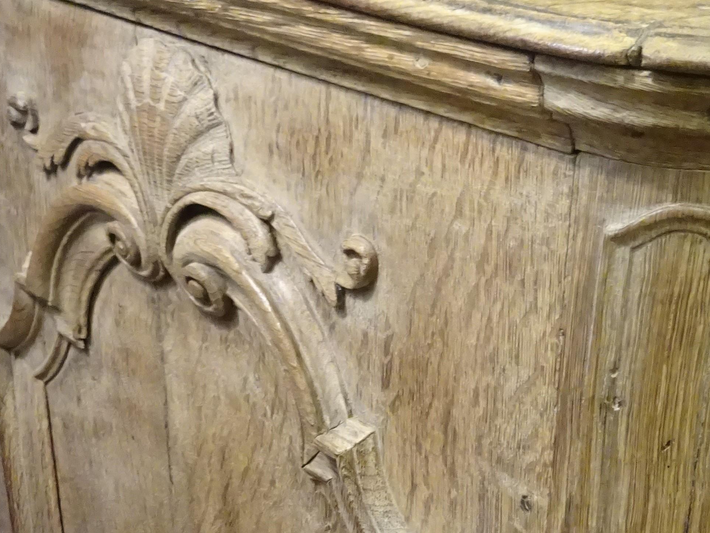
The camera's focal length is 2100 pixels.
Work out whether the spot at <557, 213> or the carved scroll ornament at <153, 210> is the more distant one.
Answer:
the carved scroll ornament at <153, 210>
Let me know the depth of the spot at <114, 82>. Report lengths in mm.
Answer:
around 1355 millimetres
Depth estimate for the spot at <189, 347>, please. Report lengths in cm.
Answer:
around 140.0 centimetres
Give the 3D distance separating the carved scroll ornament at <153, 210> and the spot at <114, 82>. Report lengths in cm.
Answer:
around 8.5 centimetres
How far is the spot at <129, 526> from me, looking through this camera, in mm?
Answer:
around 1547 millimetres
